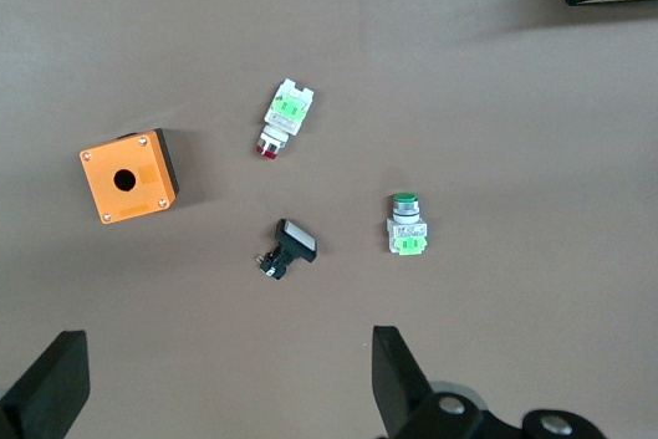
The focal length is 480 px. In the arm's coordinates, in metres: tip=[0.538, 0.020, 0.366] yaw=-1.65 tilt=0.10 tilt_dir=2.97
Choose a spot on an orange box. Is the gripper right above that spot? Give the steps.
Orange box: at (128, 170)
Spot straight below the gripper: (257, 151)
Error right in the picture: about -0.125 m
Error up in the picture: about -0.006 m
Picture right, in the arm's axes = (cos(yaw), sin(yaw)) = (cos(-1.65), sin(-1.65)) = (-0.079, -0.997)
Picture up, in the arm's axes = (-sin(yaw), cos(yaw)) = (0.997, -0.079)
Move = error right * picture right + error up * picture up = -0.125 * (-0.079, -0.997) + (-0.006) * (0.997, -0.079) = (0.004, 0.125) m
Goal = tip + move = (0.538, 0.020) + (0.004, 0.125) = (0.542, 0.145) m
Distance to move = sqrt(0.004^2 + 0.125^2) = 0.125 m
Lined up (within 0.02 m)? 0.125 >= 0.02, so no
